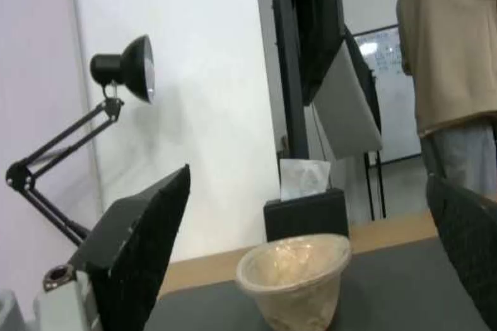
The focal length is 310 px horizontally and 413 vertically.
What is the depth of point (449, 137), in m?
1.275
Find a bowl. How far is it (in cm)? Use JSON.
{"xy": [293, 285], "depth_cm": 31.2}
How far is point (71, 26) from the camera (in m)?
0.877
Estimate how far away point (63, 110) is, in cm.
88.5
